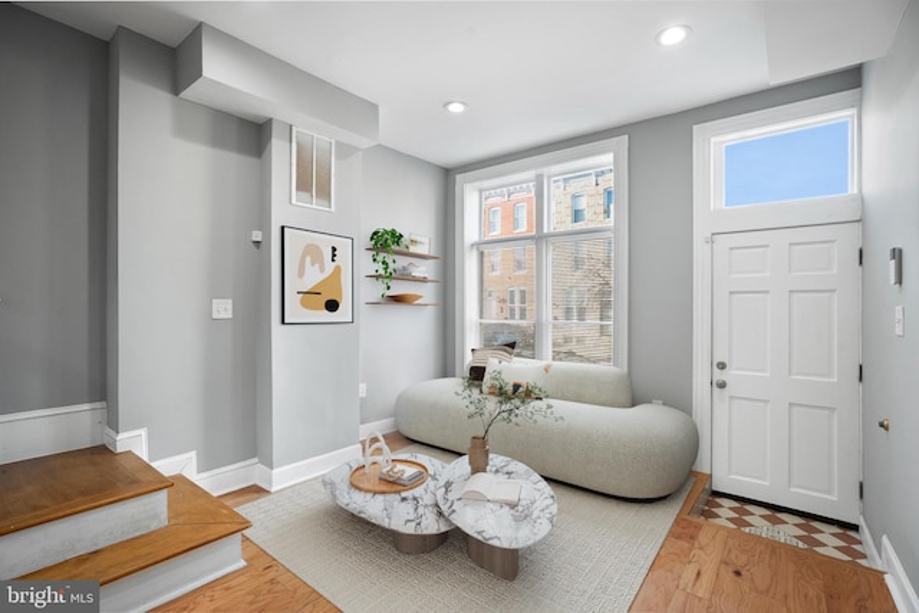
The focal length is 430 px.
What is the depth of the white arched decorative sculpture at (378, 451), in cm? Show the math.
Opposite edges: (380, 433), (380, 470)
Physical size ≈ 21.0 cm
Size in the image = 470 - 433 = 37 px
Depth = focal length · physical size / size in the image = 430 · 21.0 / 37 = 244.1 cm
